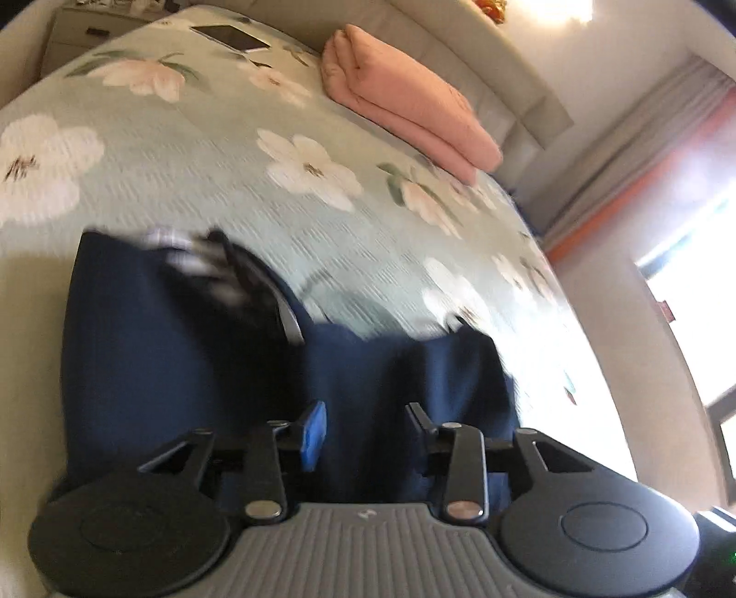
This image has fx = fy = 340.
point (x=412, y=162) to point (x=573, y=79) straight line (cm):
146.9
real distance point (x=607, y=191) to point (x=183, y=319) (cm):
221.4
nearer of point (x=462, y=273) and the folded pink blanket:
point (x=462, y=273)
